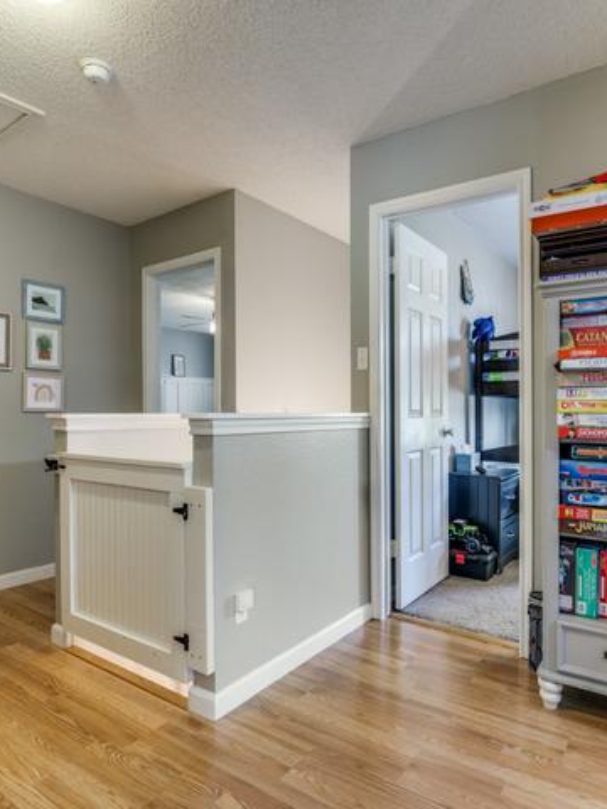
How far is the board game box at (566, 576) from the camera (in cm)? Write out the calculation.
Edges: (567, 540), (566, 612)
Real size ≈ 25.6 cm
Size in pixels = √((567 - 566)² + (612 - 540)²) = 72 px
Focal length ≈ 530 px
Distance from the camera = focal length × real size / size in pixels = 530 × 25.6 / 72 = 188.4 cm
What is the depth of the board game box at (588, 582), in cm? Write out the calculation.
Edges: (587, 546), (587, 618)
Real size ≈ 25.0 cm
Size in pixels = 618 - 546 = 72 px
Distance from the camera = focal length × real size / size in pixels = 530 × 25.0 / 72 = 184.0 cm
